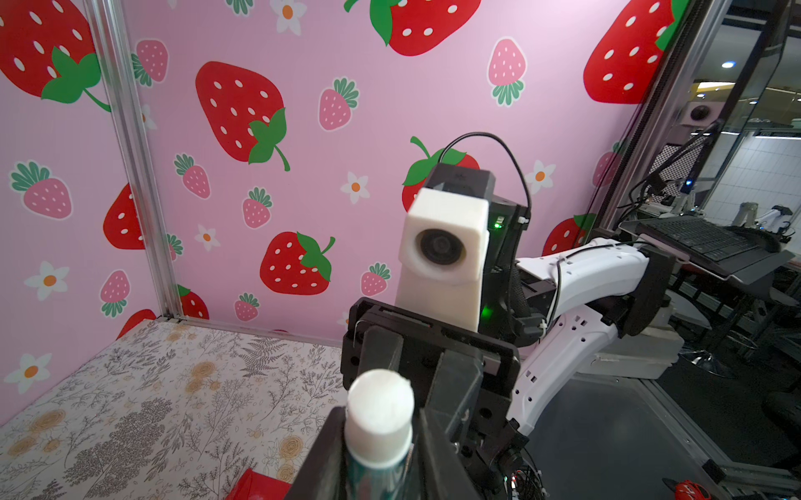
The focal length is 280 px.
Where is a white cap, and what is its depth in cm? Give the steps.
Location: (379, 394)
Edge pixels: (346, 415), (411, 422)
Span in pixels = √((411 - 346)² + (422 - 415)²) = 65 px
Real span ≈ 1.6 cm
Distance = focal length × real span / span in pixels = 280 × 1.6 / 65 = 6.9 cm
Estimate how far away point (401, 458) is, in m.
0.070
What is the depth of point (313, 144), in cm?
55.8
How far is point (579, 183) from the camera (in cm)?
55.5
